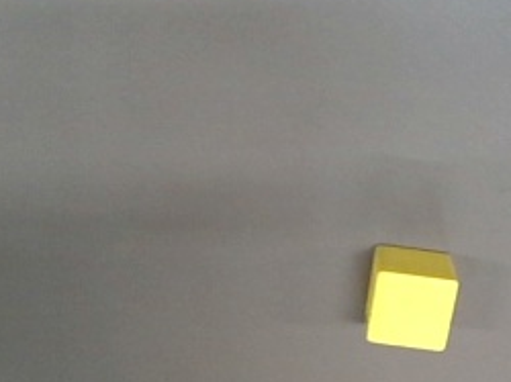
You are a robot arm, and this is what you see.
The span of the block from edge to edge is 0.054 m.
